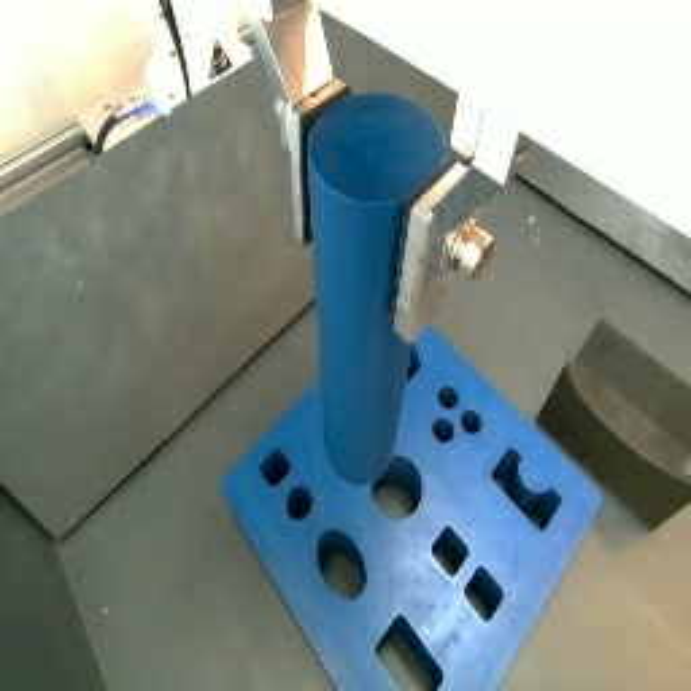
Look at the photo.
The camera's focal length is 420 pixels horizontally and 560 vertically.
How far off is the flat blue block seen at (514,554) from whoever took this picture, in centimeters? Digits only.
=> 32.3
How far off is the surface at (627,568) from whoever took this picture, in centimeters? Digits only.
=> 36.3
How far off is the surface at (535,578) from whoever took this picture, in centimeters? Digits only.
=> 31.4
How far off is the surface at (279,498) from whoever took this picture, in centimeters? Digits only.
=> 35.2
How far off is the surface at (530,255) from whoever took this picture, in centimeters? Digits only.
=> 52.5
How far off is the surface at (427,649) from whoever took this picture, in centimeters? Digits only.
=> 29.8
